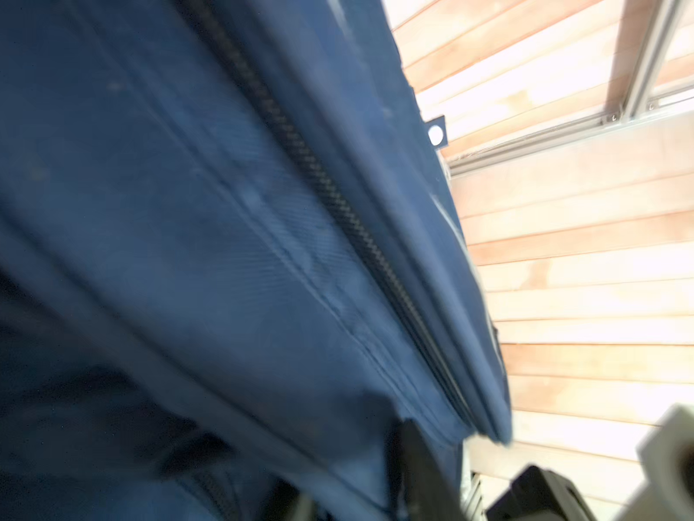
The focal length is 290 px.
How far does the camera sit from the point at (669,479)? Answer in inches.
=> 3.4 inches
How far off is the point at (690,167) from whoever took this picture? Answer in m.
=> 0.552 meters
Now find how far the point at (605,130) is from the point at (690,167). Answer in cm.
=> 16.7 centimeters
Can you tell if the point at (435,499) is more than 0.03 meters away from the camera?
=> yes
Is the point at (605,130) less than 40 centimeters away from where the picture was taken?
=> no
